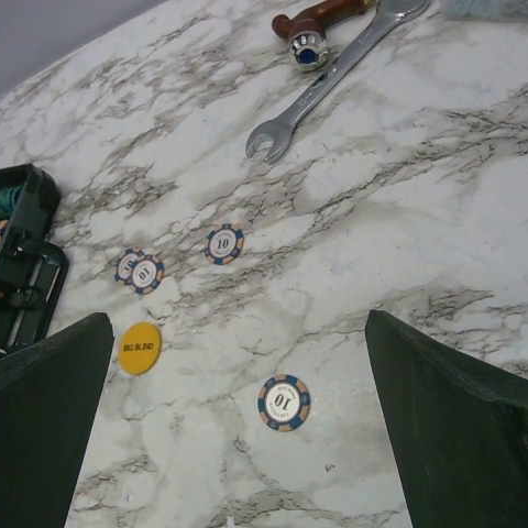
The camera is separated from the chip at (x=283, y=398) by 316 millimetres.
The lateral shift required before the jaws line up with the chip at (x=283, y=398) is 26 millimetres right.
To grasp the yellow BIG BLIND disc, the jaws have to slide left.
Relative to the gripper, the silver wrench is on the right.
Along the tool axis, the silver wrench sits beyond the tool tip by 280 millimetres.
